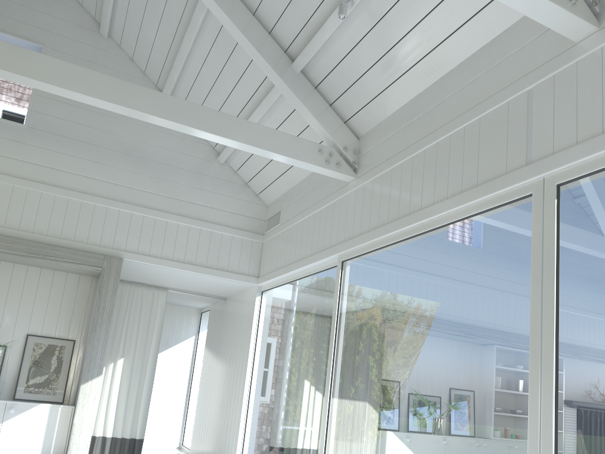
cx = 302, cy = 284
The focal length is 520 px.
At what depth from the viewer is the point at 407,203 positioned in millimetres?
3846

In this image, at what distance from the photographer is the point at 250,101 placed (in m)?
5.39

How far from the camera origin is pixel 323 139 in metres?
4.68

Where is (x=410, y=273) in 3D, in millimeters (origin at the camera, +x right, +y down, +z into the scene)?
(767, -77, 3704)

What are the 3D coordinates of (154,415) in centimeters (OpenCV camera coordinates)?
(-249, 221, 878)

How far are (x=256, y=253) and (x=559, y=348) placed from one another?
4569 millimetres

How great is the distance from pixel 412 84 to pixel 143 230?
3533 mm

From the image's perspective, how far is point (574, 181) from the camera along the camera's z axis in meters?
2.59

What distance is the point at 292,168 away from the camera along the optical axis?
5789 millimetres

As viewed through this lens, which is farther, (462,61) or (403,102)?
(403,102)

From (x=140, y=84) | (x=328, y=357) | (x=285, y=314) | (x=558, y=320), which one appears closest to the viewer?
(x=558, y=320)

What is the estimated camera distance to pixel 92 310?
236 inches

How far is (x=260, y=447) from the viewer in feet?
18.8

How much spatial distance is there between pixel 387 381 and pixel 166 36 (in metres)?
4.28

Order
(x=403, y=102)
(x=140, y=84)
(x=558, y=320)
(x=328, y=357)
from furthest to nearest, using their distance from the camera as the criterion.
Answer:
(x=140, y=84)
(x=328, y=357)
(x=403, y=102)
(x=558, y=320)

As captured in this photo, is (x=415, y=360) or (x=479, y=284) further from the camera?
(x=415, y=360)

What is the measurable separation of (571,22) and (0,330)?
5776 millimetres

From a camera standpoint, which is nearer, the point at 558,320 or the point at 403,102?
the point at 558,320

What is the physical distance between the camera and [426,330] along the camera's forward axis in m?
3.43

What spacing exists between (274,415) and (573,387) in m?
3.62

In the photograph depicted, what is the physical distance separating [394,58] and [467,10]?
0.69 meters

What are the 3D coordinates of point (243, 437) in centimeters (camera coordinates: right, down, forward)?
(-70, 183, 623)

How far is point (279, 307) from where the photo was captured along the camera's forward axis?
235 inches
